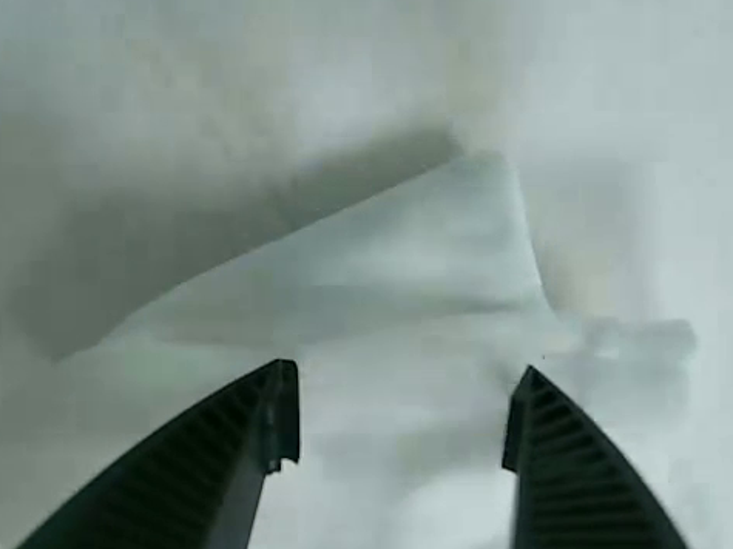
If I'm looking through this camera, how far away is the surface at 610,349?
About 0.17 m.
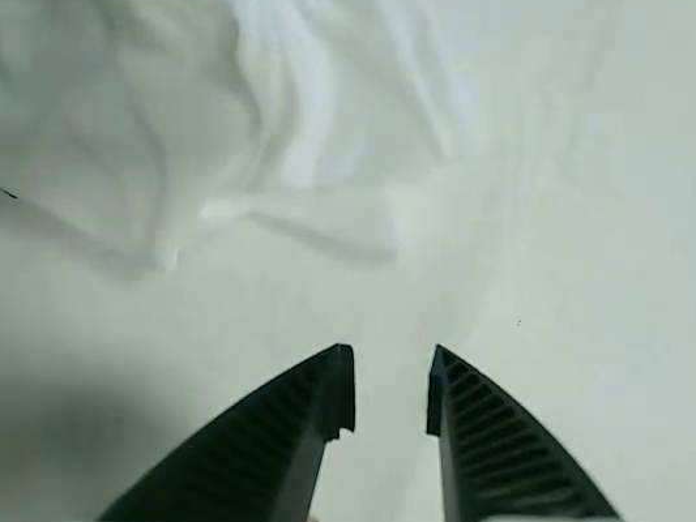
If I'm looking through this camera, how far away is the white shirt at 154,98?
About 0.22 m.
